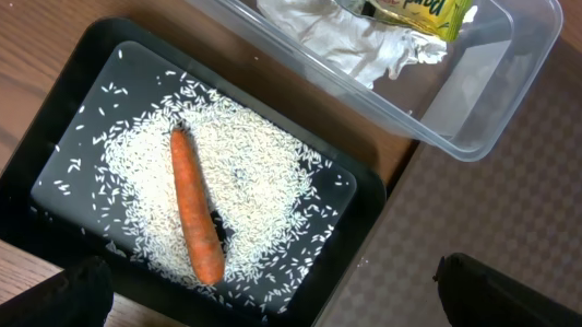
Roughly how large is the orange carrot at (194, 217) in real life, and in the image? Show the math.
Physical span ~ 13.0 cm
Edge pixels: (172, 133), (213, 283)
Span in the image = sqrt((213 - 172)**2 + (283 - 133)**2) = 156 px
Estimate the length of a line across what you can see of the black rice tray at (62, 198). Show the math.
Physical span ~ 28.2 cm
Edge pixels: (38, 113), (333, 288)
Span in the image = sqrt((333 - 38)**2 + (288 - 113)**2) = 343 px
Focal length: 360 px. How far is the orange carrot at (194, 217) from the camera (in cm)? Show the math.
Distance = focal length * physical span / span in the image = 360 * 13.0 / 156 = 30.0 cm
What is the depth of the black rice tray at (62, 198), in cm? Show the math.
Distance = focal length * physical span / span in the image = 360 * 28.2 / 343 = 29.6 cm
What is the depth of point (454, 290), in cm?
8.8
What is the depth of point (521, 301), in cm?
6.6
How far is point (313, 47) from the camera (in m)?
0.300
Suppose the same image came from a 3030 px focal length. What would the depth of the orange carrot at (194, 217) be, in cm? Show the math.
Distance = focal length * physical span / span in the image = 3030 * 13.0 / 156 = 252.5 cm
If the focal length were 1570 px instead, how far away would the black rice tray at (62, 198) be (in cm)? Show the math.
Distance = focal length * physical span / span in the image = 1570 * 28.2 / 343 = 129.1 cm
